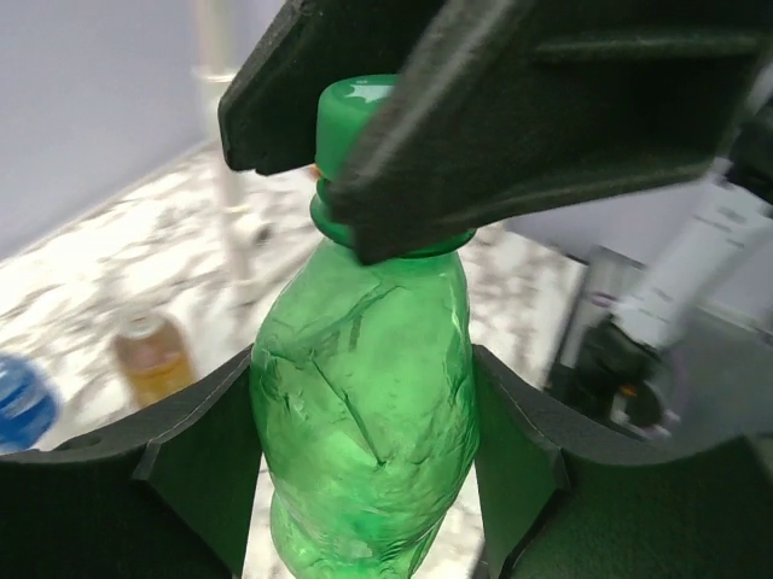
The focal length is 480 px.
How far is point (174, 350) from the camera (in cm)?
43.6
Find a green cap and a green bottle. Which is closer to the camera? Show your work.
Green cap: pixel (350, 101), depth ≈ 8.2 cm
Green bottle: pixel (364, 389), depth ≈ 10.5 cm
Depths: 8.2 < 10.5
Closer: green cap
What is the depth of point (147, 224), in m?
0.73
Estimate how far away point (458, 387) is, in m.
0.11
